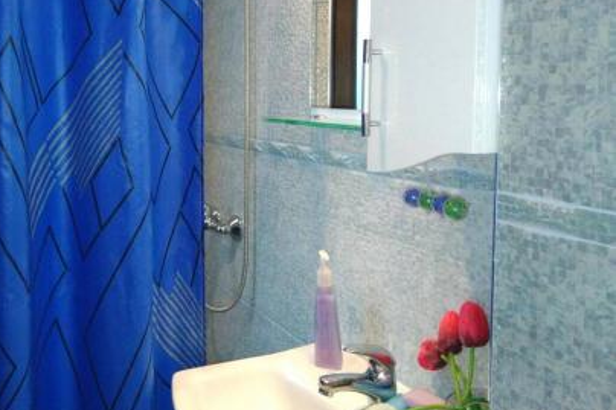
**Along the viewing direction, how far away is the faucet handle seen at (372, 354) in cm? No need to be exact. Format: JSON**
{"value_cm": 135}

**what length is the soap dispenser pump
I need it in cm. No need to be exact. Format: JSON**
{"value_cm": 20}

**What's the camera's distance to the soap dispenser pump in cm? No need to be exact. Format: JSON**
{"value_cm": 144}

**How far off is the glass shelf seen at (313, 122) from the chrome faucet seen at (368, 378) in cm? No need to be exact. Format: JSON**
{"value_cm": 44}

